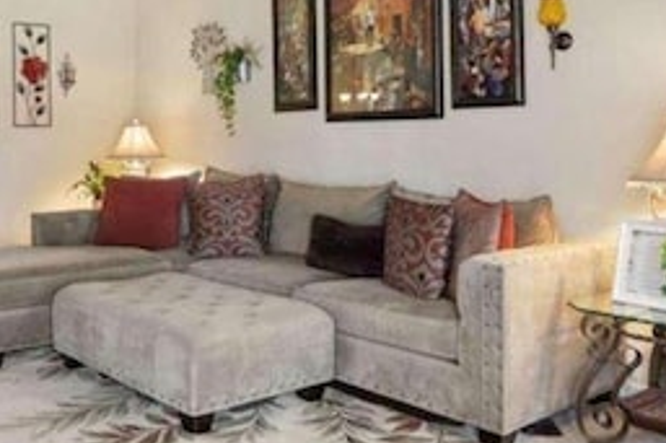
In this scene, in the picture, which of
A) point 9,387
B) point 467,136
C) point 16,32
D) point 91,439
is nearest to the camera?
point 91,439

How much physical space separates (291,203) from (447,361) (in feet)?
5.94

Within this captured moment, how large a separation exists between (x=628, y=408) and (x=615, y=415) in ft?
0.24

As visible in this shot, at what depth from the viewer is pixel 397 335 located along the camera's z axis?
3467 millimetres

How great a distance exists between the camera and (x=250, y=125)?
217 inches

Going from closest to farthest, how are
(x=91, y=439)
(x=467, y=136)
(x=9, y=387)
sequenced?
(x=91, y=439) < (x=9, y=387) < (x=467, y=136)

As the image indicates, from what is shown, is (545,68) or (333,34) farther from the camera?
(333,34)

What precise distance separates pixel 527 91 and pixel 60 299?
8.33ft

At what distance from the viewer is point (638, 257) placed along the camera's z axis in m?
3.30

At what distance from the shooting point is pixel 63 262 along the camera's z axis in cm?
427

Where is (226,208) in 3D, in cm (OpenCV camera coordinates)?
(-67, -9, 484)

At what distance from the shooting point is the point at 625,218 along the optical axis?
3739 mm

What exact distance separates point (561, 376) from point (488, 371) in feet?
1.38

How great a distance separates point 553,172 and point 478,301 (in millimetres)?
1124

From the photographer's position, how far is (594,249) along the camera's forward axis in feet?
11.7

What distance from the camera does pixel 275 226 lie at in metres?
4.93

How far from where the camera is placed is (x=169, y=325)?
3284 mm

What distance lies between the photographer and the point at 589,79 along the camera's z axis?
3854 mm

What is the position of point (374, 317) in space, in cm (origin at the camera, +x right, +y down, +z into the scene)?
(15, 40, 356)

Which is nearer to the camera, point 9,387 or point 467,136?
point 9,387

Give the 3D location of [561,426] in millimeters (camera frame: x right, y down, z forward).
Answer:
(886, 807, 3513)

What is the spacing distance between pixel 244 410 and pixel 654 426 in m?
1.55

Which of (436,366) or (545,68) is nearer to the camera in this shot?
(436,366)
